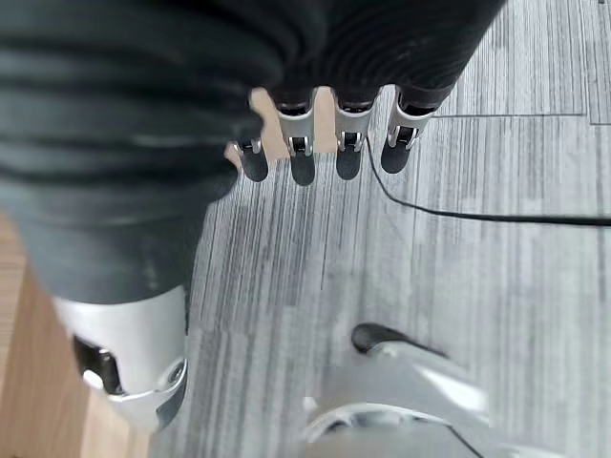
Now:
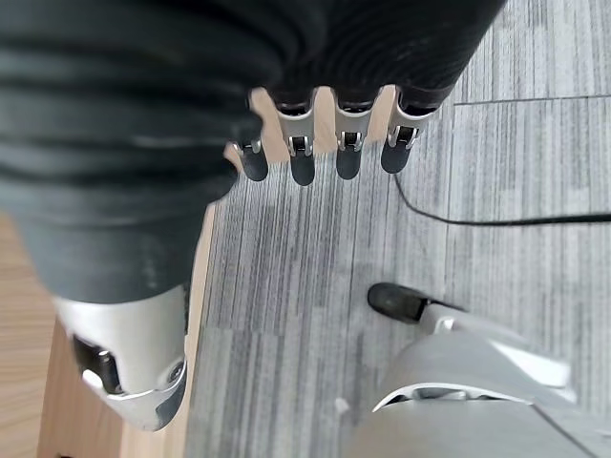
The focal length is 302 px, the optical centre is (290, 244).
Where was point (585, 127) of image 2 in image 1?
[540, 142]
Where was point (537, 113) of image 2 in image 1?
[497, 128]
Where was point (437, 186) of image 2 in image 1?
[405, 193]
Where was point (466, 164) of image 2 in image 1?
[432, 173]
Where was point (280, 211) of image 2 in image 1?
[253, 211]
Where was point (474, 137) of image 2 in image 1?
[440, 148]
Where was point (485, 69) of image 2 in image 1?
hidden
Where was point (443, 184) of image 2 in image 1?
[410, 191]
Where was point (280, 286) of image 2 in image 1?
[252, 286]
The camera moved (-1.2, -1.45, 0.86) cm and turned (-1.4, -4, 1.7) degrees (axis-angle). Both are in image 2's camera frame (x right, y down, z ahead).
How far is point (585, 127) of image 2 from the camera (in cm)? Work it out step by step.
In image 1: (540, 142)
Lens distortion: small
Without the rotation = (540, 142) rotated by (1.4, 4, -1.7) degrees = (577, 119)
Disparity in x = 577 - 585 = -8 px, too small to triangulate
Estimated depth ~ 54.5 cm
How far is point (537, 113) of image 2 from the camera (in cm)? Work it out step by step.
In image 1: (497, 128)
Lens distortion: small
Without the rotation = (497, 128) rotated by (1.4, 4, -1.7) degrees = (528, 106)
Disparity in x = 528 - 537 = -9 px, too small to triangulate
Estimated depth ~ 57.4 cm
